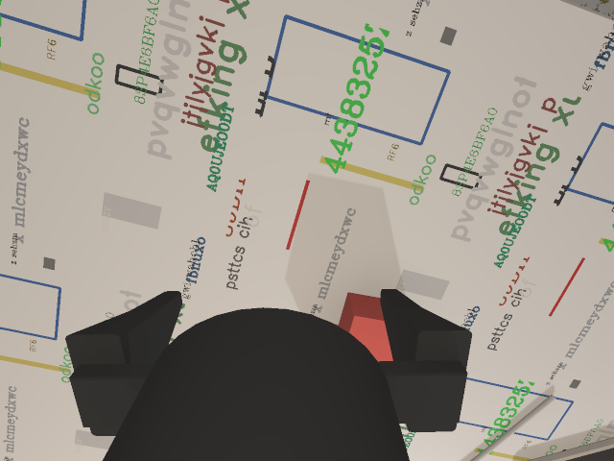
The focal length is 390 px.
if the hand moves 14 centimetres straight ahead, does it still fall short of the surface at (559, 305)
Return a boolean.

False

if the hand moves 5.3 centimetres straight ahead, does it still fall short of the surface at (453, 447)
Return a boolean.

True

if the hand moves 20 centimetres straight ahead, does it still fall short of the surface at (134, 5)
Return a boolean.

False

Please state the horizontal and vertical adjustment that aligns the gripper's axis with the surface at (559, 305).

I'd say 20 centimetres right and 7 centimetres down.

